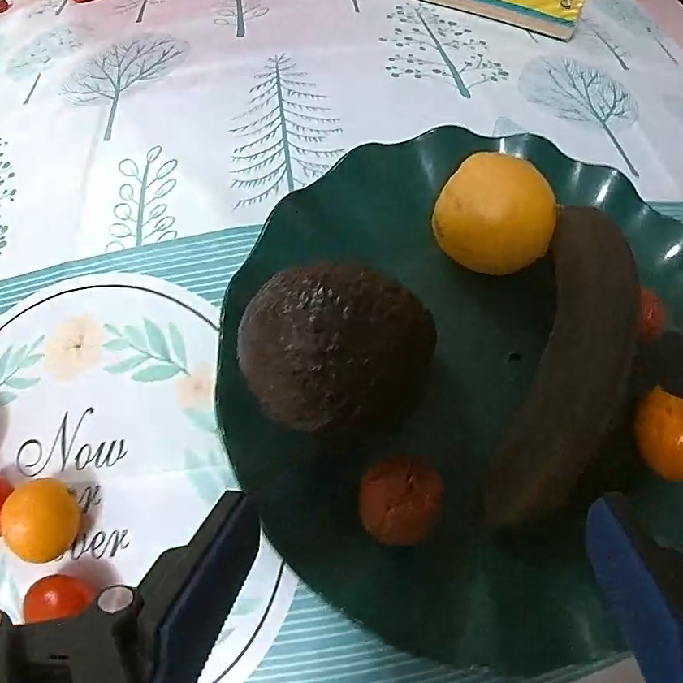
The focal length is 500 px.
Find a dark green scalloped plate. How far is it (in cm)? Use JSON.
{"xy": [467, 600], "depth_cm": 16.6}
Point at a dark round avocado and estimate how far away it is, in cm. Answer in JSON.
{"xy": [336, 343], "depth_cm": 14.8}
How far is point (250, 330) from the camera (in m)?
0.151
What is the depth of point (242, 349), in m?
0.153
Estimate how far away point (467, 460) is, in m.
0.192
